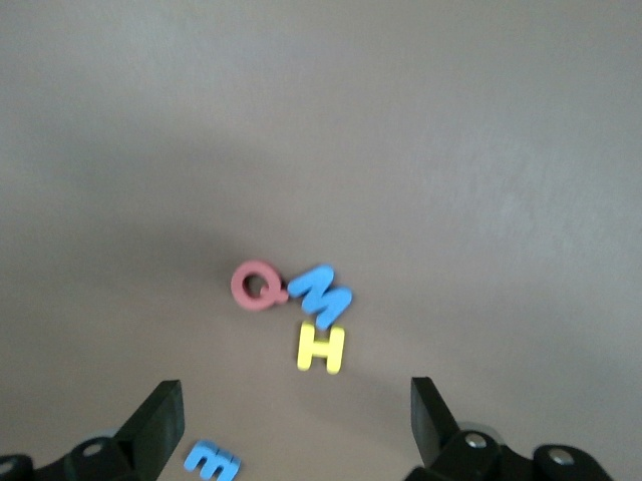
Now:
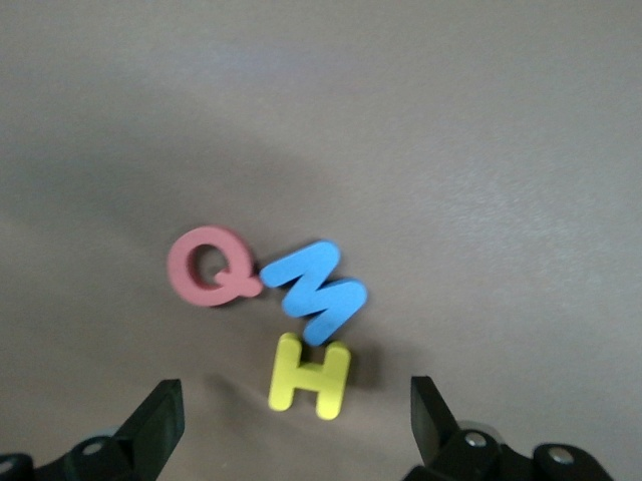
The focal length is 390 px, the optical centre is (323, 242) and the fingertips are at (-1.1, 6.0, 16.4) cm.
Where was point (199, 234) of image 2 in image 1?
[248, 266]
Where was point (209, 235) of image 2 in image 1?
[254, 266]
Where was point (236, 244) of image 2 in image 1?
[270, 270]
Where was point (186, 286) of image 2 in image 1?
[242, 299]
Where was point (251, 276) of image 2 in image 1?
[280, 290]
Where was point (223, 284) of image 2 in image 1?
[264, 296]
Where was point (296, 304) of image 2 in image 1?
[309, 306]
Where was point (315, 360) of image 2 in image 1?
[323, 337]
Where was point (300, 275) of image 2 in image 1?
[310, 288]
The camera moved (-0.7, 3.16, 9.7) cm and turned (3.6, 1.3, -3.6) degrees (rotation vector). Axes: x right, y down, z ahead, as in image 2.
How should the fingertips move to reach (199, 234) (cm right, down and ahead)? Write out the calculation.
Same point in image 1: (248, 266)
Lens distortion: small
Corrected for the turn = (248, 266) rotated by (-3.6, -1.3, 3.6) degrees = (236, 286)
Parallax in y = 286 − 234 = 52 px
Pixels from centre = 286 − 242 = 44 px
Depth = (focal length × move down − pixels from centre × move ahead) ÷ parallax = (390 × 3.16 − 44 × 9.7) ÷ 52 = (1232.4 − 426.8) ÷ 52 = 805.6 ÷ 52 = 15.5 cm
Right of the camera = (x − centre x) × depth ÷ focal length = (199 − 323) × 15.5 ÷ 390 = -4.9 cm
Down from the camera = (y − centre y) × depth ÷ focal length = (234 − 242) × 15.5 ÷ 390 = -0.3 cm
From the fingertips = (right, down, depth) − fingertips = (-4.9, -0.3, 15.5) − (-1.1, 6.0, 16.4) = (-3.8, -6.3, -0.9) cm
Between the fingers? no
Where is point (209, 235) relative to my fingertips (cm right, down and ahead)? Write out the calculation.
Same point in image 1: (254, 266)
Lens distortion: small
Corrected for the turn = (254, 266) rotated by (-3.6, -1.3, 3.6) degrees = (242, 286)
Parallax in y = 286 − 235 = 51 px
Pixels from centre = 286 − 242 = 44 px
Depth = (focal length × move down − pixels from centre × move ahead) ÷ parallax = (390 × 3.16 − 44 × 9.7) ÷ 51 = (1232.4 − 426.8) ÷ 51 = 805.6 ÷ 51 = 15.8 cm
Right of the camera = (x − centre x) × depth ÷ focal length = (209 − 323) × 15.8 ÷ 390 = -4.6 cm
Down from the camera = (y − centre y) × depth ÷ focal length = (235 − 242) × 15.8 ÷ 390 = -0.3 cm
From the fingertips = (right, down, depth) − fingertips = (-4.6, -0.3, 15.8) − (-1.1, 6.0, 16.4) = (-3.5, -6.3, -0.6) cm
Between the fingers? no
